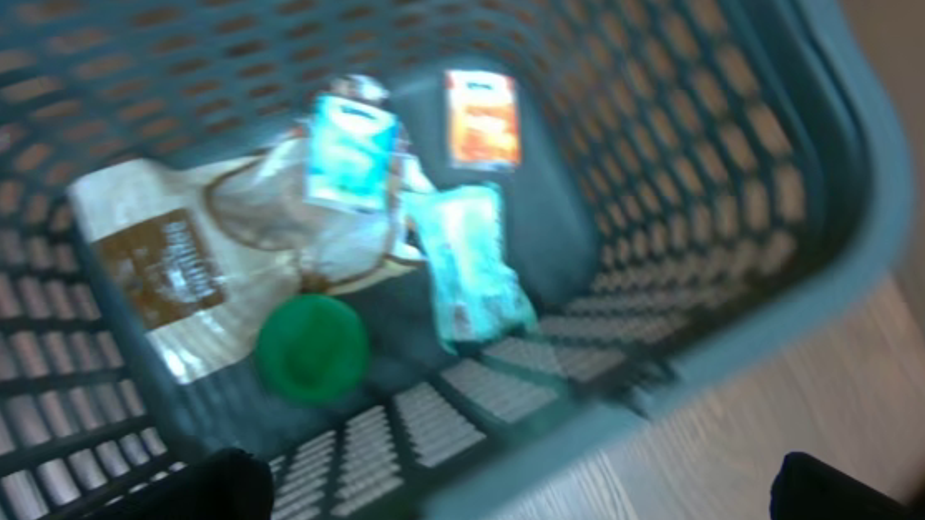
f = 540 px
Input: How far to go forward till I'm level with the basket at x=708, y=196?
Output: 253 mm.
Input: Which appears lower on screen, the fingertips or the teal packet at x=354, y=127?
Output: The fingertips.
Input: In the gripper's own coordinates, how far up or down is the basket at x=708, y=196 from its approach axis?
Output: 26 mm down.
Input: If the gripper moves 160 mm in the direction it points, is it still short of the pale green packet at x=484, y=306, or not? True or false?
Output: True.
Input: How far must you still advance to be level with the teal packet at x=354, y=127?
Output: 306 mm.
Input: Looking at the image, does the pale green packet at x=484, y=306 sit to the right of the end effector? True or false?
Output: False.
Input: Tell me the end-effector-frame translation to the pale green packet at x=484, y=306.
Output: 25 mm left, then 125 mm down, then 293 mm forward.
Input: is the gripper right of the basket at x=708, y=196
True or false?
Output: False.
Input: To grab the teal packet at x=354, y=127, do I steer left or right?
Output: Left.
